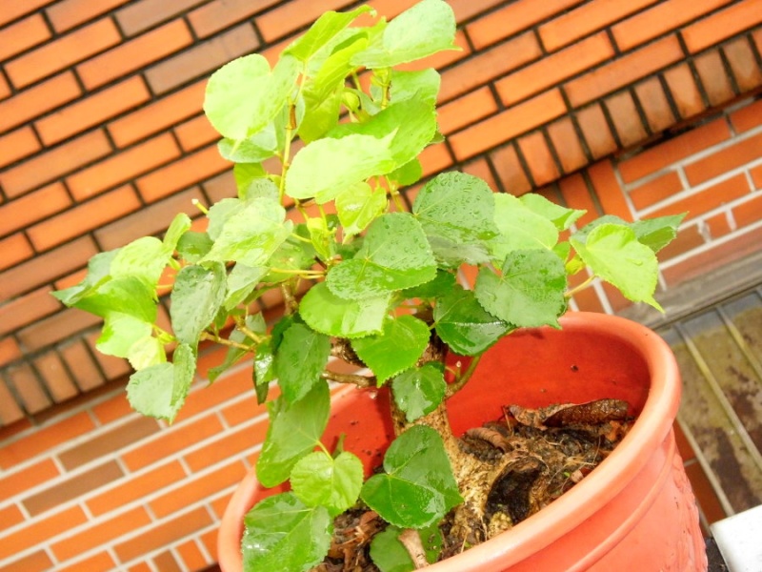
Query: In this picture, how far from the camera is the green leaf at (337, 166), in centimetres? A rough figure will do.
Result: 84cm
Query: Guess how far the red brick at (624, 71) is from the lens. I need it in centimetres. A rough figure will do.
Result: 175cm
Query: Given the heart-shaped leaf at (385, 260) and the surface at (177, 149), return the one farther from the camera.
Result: the surface at (177, 149)
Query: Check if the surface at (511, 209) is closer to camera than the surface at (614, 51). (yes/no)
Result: yes
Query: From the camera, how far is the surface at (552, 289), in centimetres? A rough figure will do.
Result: 97cm
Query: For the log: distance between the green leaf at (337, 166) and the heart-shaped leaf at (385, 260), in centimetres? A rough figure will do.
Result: 10cm
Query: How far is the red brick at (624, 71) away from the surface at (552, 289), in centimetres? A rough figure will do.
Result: 88cm
